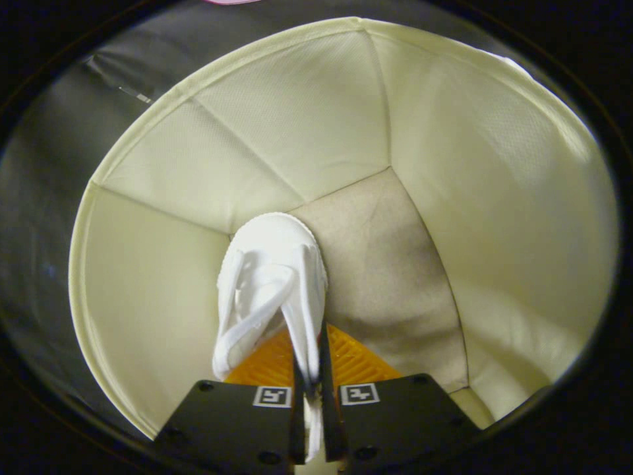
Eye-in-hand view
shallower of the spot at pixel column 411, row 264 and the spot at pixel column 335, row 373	spot at pixel column 335, row 373
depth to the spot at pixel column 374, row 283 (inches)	6.8
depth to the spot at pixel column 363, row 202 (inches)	7.6
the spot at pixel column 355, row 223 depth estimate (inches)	7.5
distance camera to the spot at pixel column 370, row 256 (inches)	7.1
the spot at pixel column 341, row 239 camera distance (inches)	7.5
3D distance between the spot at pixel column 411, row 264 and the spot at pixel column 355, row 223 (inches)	2.5
